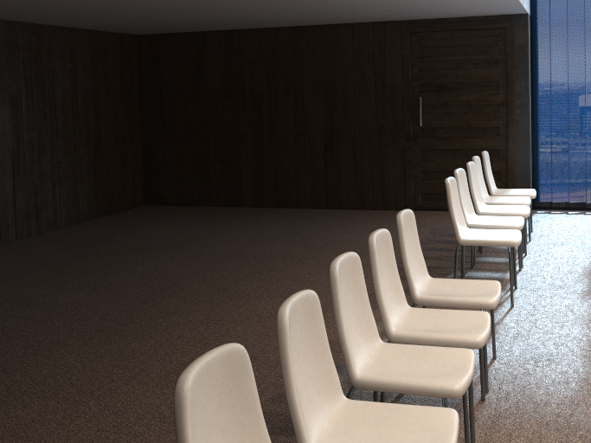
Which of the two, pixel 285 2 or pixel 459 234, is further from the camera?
pixel 285 2

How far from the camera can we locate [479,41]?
917cm

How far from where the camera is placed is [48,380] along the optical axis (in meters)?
4.48

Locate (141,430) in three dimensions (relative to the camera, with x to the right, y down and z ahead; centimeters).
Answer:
(-72, 98, 378)

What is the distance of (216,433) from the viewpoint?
6.91ft

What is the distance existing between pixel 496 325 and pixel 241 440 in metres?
3.23

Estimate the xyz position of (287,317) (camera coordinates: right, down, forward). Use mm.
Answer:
(-23, 298, 2453)

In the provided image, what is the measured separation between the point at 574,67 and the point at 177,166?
5.54 m

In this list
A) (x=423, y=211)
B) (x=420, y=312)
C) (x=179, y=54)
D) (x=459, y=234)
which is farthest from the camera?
(x=179, y=54)

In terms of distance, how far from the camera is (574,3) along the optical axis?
885 cm

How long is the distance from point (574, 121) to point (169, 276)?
5.36m

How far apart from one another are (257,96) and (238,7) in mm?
2733

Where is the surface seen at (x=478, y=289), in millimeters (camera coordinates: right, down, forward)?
(1023, 376, 4245)

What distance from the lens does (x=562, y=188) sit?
9.31m

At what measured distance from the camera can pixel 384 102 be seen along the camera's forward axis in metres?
9.67

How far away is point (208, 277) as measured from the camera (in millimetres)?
6719

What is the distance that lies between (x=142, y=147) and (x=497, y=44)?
5226 millimetres

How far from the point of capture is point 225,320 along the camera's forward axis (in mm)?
5452

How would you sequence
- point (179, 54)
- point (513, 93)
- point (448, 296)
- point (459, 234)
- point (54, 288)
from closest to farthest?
1. point (448, 296)
2. point (459, 234)
3. point (54, 288)
4. point (513, 93)
5. point (179, 54)

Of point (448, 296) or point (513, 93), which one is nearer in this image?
point (448, 296)

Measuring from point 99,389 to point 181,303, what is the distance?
5.47 ft

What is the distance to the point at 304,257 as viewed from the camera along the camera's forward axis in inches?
289

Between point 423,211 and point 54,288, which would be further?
point 423,211
